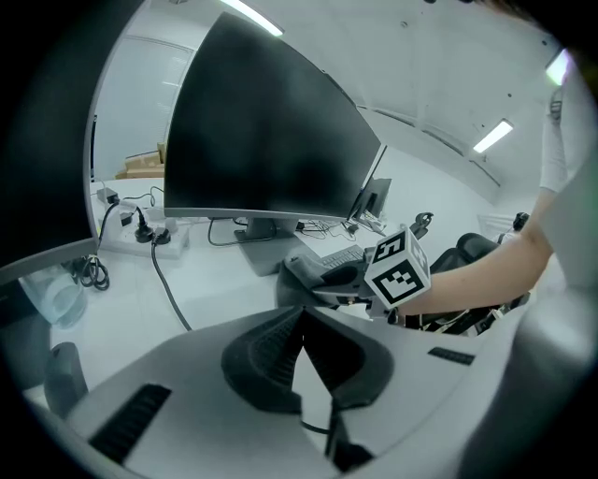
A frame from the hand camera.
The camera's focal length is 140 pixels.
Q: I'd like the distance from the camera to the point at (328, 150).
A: Close to 29.5 cm.
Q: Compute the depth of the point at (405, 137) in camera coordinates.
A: Somewhere near 270.5 cm.
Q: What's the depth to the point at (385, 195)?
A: Somewhere near 97.5 cm.
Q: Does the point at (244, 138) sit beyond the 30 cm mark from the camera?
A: No
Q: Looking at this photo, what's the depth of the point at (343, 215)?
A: 51.4 cm, roughly.
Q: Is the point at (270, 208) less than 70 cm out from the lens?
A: Yes
